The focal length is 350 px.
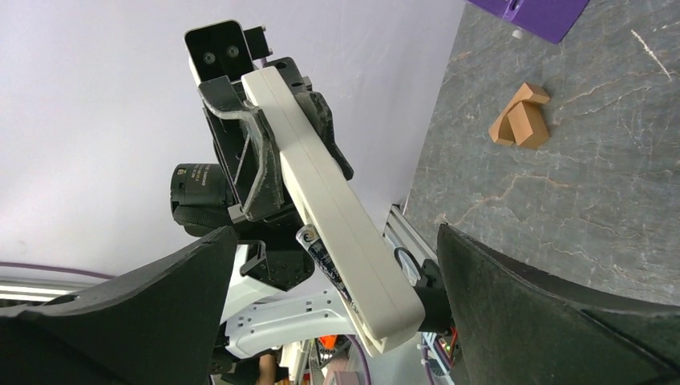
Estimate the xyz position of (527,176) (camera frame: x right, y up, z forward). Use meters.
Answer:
(0.225, 0.020, 0.410)

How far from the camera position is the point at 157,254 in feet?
2.403

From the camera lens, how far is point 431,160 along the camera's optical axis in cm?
64.1

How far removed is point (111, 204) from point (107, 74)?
24.8 centimetres

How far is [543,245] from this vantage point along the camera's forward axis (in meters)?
0.372

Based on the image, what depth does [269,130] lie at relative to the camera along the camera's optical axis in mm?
148

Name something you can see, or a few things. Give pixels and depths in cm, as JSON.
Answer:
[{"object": "small wooden block", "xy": [521, 120], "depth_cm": 39.8}, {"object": "dark battery", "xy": [325, 261], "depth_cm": 13.6}]

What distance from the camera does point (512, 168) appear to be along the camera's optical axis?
0.435m

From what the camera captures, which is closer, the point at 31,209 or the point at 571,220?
the point at 571,220

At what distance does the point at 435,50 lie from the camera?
678 millimetres

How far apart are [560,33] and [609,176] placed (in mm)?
180

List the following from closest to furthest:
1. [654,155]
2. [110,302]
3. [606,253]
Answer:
[110,302] → [654,155] → [606,253]

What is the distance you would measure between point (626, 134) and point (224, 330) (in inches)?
20.01

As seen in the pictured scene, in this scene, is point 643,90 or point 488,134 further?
point 488,134

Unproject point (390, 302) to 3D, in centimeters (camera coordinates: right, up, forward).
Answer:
(1.7, -3.5, 11.1)

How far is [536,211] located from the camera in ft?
1.279

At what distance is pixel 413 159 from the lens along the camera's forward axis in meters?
0.755

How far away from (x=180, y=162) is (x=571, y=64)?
0.639 meters
